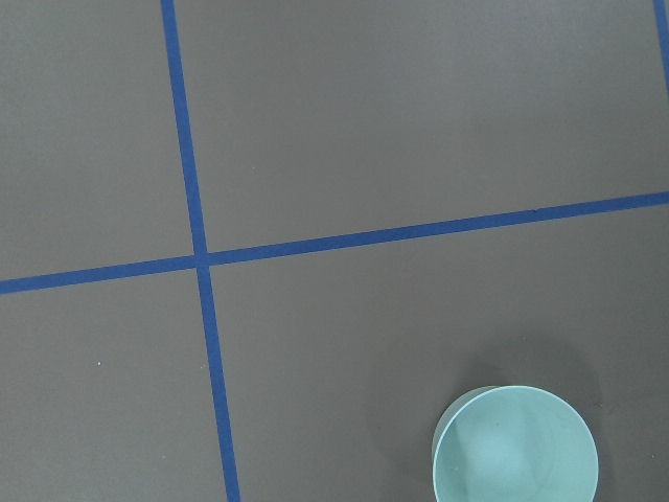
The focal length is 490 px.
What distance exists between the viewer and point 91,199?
0.375 meters

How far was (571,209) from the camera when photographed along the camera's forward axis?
396 mm

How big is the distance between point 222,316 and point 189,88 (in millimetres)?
181

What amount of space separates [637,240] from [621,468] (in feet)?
0.612

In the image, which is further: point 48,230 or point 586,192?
point 586,192

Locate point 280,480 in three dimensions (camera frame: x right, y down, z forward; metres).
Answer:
(-0.042, 0.177, 0.378)

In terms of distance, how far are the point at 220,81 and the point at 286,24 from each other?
2.76 inches

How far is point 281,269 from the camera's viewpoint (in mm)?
382

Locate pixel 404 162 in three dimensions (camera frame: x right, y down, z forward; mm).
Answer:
(56, -73, 390)

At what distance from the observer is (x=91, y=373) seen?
0.372 m

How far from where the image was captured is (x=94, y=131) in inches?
14.83

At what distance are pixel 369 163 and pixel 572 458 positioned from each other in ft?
0.897

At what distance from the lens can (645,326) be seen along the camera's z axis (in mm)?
397

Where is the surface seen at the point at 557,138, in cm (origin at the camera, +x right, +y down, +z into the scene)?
(18.3, -9.4, 39.7)

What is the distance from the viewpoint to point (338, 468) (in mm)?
381

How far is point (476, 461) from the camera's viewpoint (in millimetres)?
385

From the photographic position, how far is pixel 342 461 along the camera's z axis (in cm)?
38.2

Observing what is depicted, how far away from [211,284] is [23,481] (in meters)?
0.206

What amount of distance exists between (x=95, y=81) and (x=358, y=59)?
207mm
